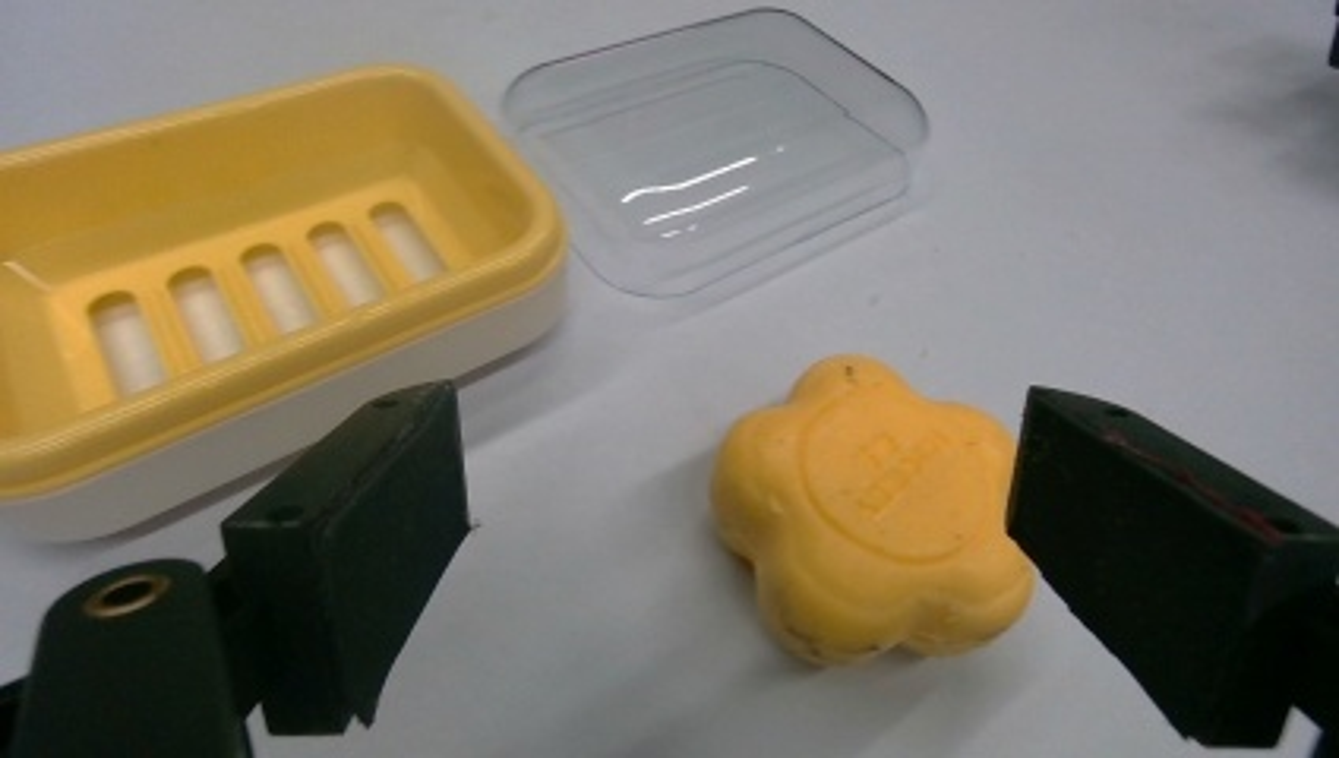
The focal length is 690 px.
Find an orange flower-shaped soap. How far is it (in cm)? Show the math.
Location: (863, 469)
Edge pixels: (845, 359), (888, 646)
Span in the image = √((888 - 845)² + (646 - 359)²) = 290 px
Physical span ≈ 5.7 cm
Depth = focal length × physical span / span in the image = 690 × 5.7 / 290 = 13.6 cm
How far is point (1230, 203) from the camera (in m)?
0.26
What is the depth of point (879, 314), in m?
0.20
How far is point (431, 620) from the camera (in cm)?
14.0
